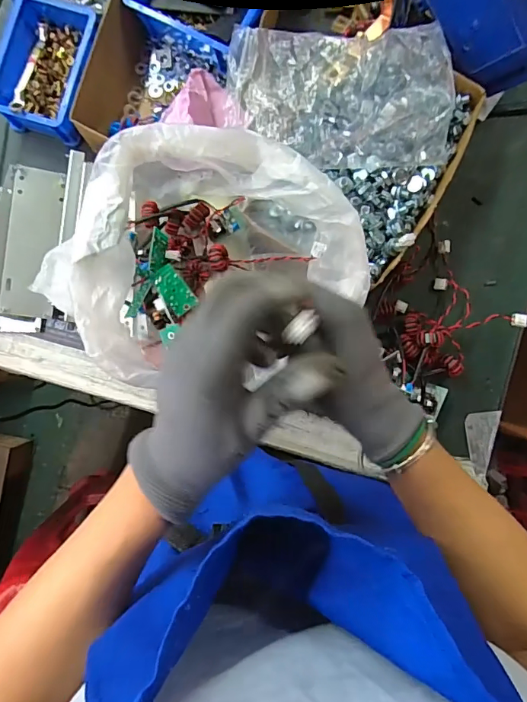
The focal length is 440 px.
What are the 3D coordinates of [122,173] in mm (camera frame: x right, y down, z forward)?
(-126, -157, 391)

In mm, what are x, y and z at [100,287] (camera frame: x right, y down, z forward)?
(-150, -58, 403)

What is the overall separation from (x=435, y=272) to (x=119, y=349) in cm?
38.9

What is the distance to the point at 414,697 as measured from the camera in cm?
18.5

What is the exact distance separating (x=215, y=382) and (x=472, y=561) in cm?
22.2

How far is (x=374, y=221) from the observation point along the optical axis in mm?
494

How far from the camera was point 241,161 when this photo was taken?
1.344 ft

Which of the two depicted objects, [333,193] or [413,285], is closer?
[333,193]

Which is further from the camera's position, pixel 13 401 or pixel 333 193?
pixel 13 401

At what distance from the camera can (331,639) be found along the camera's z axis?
0.224 meters

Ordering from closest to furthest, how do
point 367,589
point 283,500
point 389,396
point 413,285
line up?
point 367,589 < point 389,396 < point 283,500 < point 413,285

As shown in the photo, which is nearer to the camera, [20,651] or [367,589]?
[367,589]

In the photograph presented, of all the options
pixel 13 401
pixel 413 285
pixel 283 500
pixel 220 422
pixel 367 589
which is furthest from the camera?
pixel 13 401

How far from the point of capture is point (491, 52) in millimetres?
486

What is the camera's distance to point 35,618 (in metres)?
0.270

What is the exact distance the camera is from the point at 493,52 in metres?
0.484

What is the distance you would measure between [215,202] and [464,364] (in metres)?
0.356

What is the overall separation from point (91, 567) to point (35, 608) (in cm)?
4.5

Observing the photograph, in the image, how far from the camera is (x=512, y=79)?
518 millimetres

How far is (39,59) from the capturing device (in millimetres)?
541

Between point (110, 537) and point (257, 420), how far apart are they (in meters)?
0.118

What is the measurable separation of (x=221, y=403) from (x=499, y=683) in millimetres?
179

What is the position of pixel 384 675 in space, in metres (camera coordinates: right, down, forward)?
(0.055, 0.146, 0.198)
